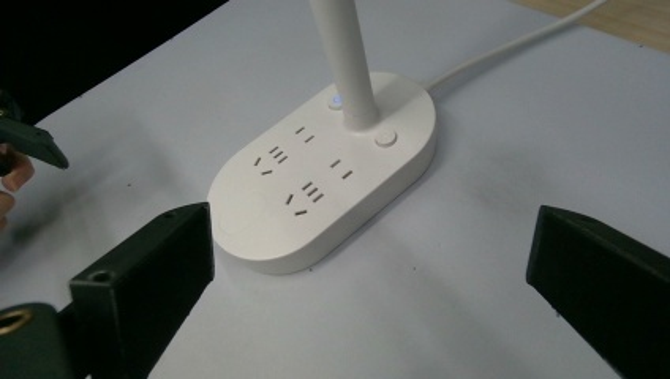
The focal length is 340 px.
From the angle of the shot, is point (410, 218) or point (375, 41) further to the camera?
point (375, 41)

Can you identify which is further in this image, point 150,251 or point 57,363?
point 150,251

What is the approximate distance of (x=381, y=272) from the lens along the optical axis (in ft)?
0.71

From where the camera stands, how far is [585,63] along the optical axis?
263 millimetres

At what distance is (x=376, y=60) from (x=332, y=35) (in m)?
0.16

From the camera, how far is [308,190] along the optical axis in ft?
0.74

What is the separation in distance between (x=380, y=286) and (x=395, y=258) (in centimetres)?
2.1

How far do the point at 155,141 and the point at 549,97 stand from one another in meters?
0.35

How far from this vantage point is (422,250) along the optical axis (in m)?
0.22

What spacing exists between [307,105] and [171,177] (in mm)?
141

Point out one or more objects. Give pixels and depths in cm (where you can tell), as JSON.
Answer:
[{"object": "button", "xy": [338, 101]}, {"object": "lamp stem", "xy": [348, 62], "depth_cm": 19.2}]

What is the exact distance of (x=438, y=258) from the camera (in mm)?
213

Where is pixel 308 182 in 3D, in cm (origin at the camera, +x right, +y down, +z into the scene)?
(-1.7, -0.5, 22.9)

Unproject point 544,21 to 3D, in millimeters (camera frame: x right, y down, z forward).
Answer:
(183, -147, 297)

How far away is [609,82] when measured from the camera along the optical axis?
0.816ft

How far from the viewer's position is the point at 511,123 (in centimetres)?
25.1

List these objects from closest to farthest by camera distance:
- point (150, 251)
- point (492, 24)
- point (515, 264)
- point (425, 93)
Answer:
1. point (150, 251)
2. point (515, 264)
3. point (425, 93)
4. point (492, 24)

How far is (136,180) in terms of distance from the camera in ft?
1.03
